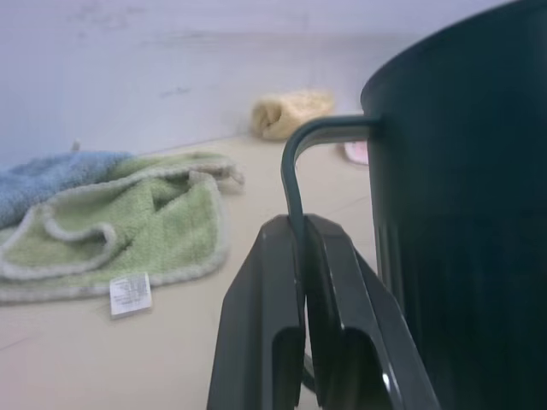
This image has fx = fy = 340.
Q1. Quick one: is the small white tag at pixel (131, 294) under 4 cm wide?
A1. yep

